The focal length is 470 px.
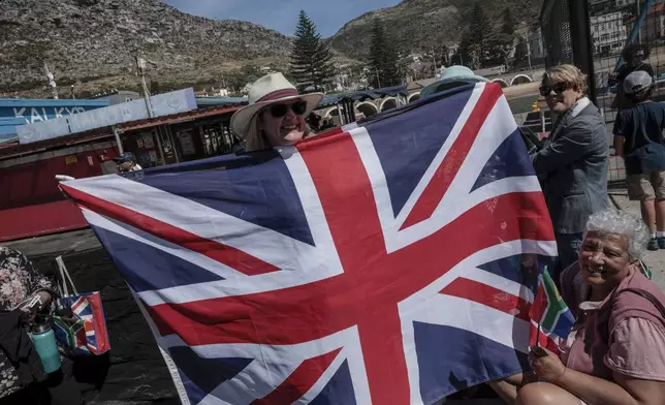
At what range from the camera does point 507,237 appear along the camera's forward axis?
2100 mm

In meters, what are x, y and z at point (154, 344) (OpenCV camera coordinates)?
(-1.46, 1.16, 3.83)

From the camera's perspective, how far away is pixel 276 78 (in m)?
2.16

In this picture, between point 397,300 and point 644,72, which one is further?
point 644,72

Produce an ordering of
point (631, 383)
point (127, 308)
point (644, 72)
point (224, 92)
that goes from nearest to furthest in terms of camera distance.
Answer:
point (631, 383)
point (644, 72)
point (127, 308)
point (224, 92)

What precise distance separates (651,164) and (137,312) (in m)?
4.67

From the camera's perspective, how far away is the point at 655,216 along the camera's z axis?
3.87 metres

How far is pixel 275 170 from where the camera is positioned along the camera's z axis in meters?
1.95

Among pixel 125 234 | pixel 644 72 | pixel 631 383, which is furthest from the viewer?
pixel 644 72

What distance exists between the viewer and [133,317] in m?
4.35

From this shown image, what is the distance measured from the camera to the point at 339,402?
1909mm

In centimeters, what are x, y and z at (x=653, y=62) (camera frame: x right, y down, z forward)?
(550, -240, 801)

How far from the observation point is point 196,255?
1.95 meters

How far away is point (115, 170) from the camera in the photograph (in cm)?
1398

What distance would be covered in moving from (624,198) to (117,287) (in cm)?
566

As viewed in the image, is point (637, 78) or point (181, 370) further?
point (637, 78)

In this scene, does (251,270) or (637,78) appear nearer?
(251,270)

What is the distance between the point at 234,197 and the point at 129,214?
1.44 ft

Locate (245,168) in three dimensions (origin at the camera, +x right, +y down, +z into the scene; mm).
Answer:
(-369, -142, 1974)

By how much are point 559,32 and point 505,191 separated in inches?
207

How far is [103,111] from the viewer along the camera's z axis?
19.0 metres

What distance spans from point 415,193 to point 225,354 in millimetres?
1056

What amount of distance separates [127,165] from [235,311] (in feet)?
21.4
